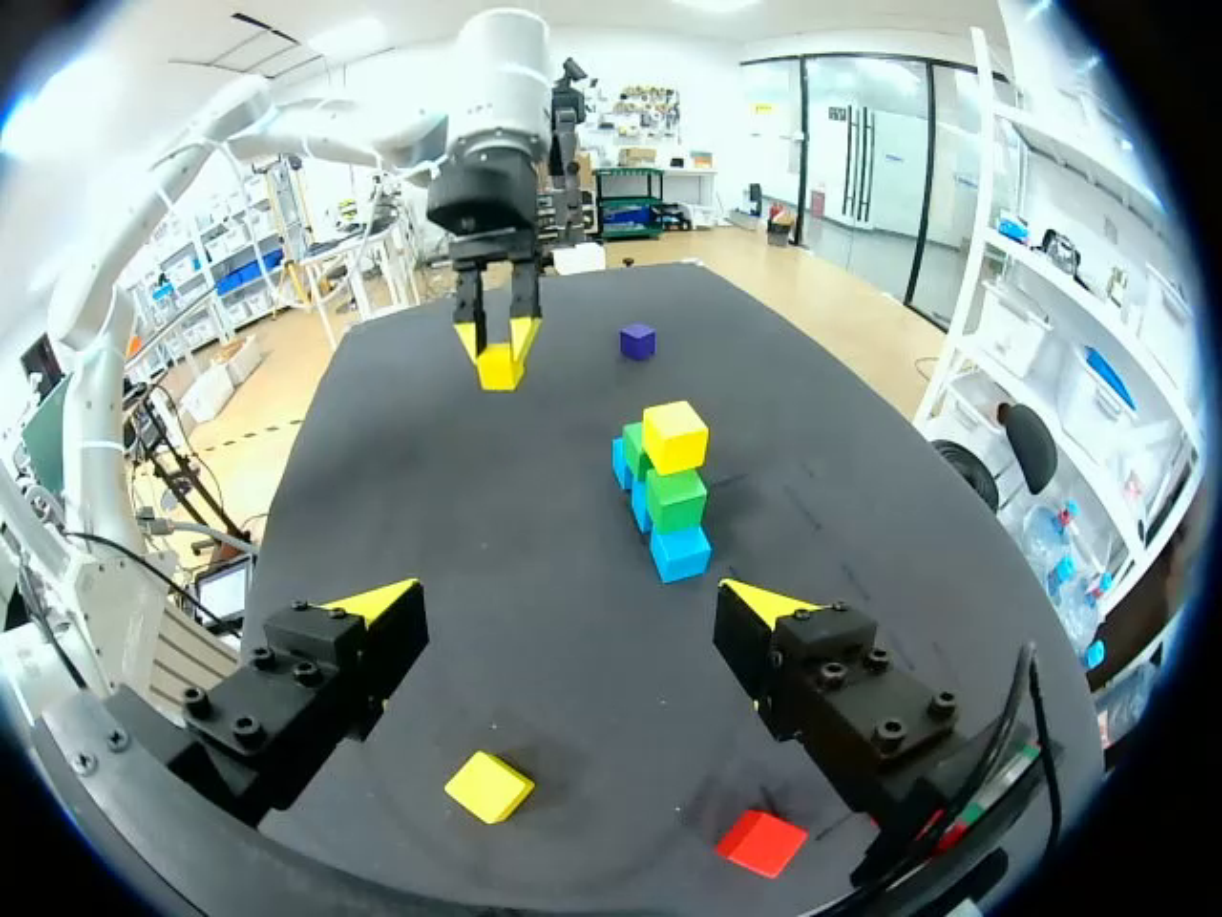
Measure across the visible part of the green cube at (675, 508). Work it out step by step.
Physical size ≈ 3.5 cm
Opposite edges: (675, 474), (675, 530)
Size in the image = 530 - 474 = 56 px
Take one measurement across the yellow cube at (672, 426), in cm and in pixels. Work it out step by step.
Physical size ≈ 4.0 cm
Opposite edges: (667, 403), (683, 468)
Size in the image = √((683 - 667)² + (468 - 403)²) = 67 px
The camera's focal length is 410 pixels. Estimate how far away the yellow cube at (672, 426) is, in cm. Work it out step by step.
Depth = focal length × physical size / size in the image = 410 × 4.0 / 67 = 24.5 cm
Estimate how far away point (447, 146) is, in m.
0.270
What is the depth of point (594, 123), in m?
3.236
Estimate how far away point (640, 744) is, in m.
0.173
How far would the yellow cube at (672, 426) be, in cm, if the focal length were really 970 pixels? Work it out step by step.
Depth = focal length × physical size / size in the image = 970 × 4.0 / 67 = 57.9 cm
